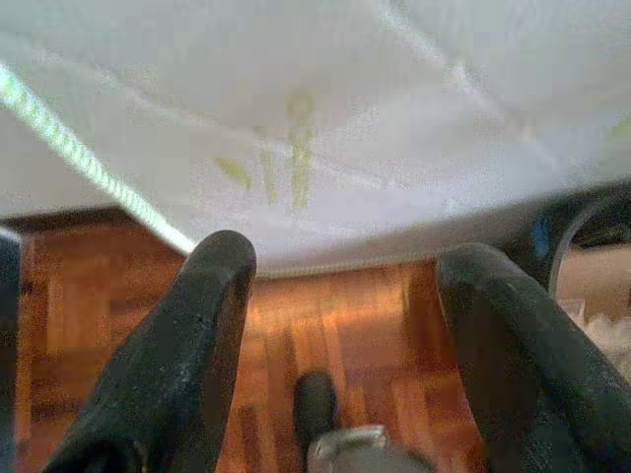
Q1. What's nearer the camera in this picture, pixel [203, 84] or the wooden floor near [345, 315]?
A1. pixel [203, 84]

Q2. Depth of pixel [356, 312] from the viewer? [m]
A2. 0.675

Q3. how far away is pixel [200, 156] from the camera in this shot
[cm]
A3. 22.3

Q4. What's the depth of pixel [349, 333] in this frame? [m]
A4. 0.666

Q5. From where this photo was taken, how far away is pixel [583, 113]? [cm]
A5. 24.4

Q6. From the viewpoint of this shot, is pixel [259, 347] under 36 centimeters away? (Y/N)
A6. N.

